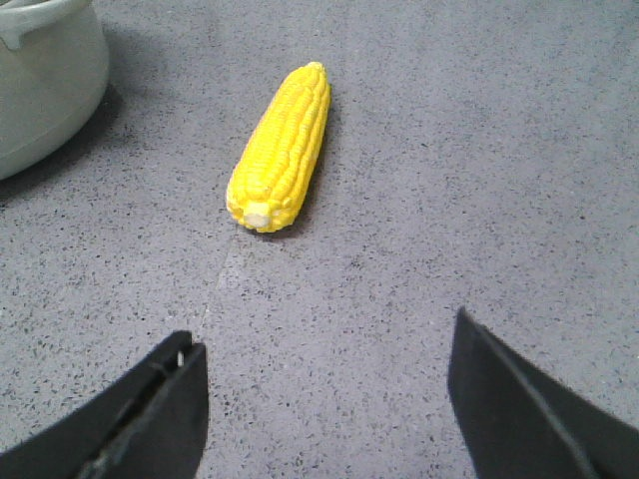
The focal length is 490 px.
**to get to the pot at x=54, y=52, which way does the gripper go and how far on each axis**
Left by 0.177 metres, then up by 0.065 metres, then forward by 0.246 metres.

**would 0.08 metres of forward travel leave the gripper short of the yellow corn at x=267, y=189**
Yep.

**Please report the left/right offset of the yellow corn from the gripper.**
Left by 0.035 metres.

